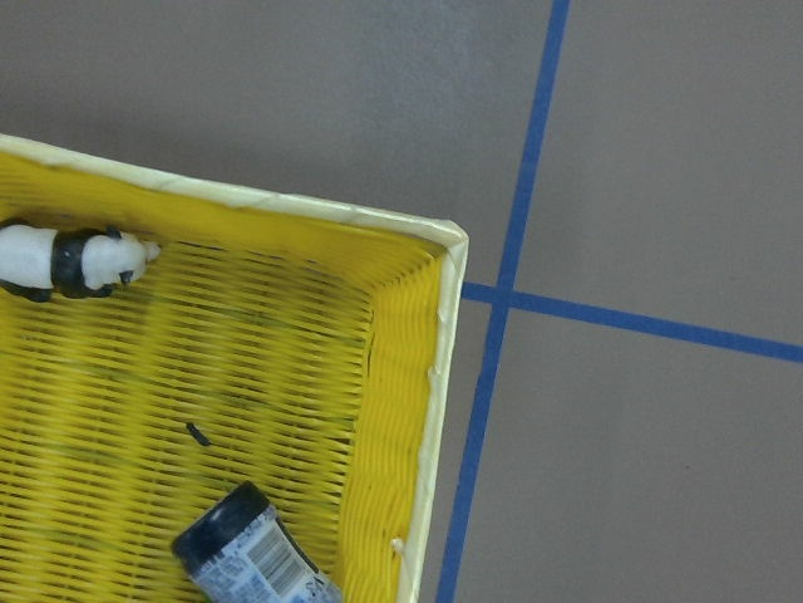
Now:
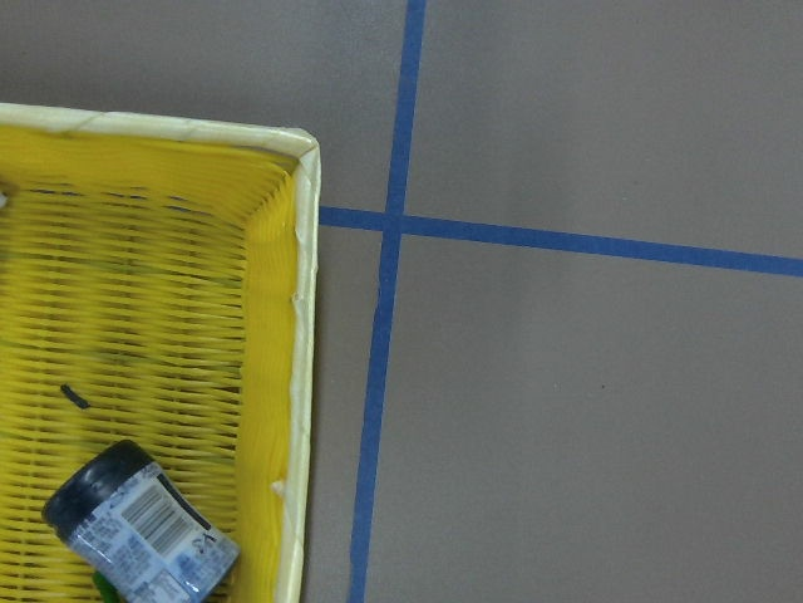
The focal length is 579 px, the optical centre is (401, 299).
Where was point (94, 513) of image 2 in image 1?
[223, 551]
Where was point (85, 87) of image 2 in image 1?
[234, 149]
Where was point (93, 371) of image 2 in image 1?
[217, 411]
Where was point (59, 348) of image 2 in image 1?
[188, 388]
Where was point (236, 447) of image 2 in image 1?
[342, 495]
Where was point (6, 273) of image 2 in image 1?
[148, 314]
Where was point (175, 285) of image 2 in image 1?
[300, 340]
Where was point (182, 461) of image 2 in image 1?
[290, 503]
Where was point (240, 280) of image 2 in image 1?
[362, 341]
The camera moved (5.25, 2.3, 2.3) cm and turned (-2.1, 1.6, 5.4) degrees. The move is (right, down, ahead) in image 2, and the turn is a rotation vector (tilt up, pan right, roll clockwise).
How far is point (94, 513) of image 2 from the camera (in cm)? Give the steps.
In image 1: (223, 551)
Lens distortion: small
With the camera's turn undone = (223, 551) rotated by (2.1, -1.6, -5.4) degrees = (232, 544)
Disparity in x = 232 - 94 = 138 px
Pixels from centre = 232 - 401 = -169 px
Depth = (focal length · move right - pixels from centre · move ahead) / disparity = (579 · 5.25 - (-169) · 2.3) / 138 = (3039.75 - (-388.7)) / 138 = 3428.45 / 138 = 24.8 cm
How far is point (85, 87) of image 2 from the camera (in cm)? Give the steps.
In image 1: (234, 149)
Lens distortion: small
With the camera's turn undone = (234, 149) rotated by (2.1, -1.6, -5.4) degrees = (200, 142)
Disparity in x = 200 - 85 = 115 px
Pixels from centre = 200 - 401 = -201 px
Depth = (focal length · move right - pixels from centre · move ahead) / disparity = (579 · 5.25 - (-201) · 2.3) / 115 = (3039.75 - (-462.3)) / 115 = 3502.05 / 115 = 30.5 cm
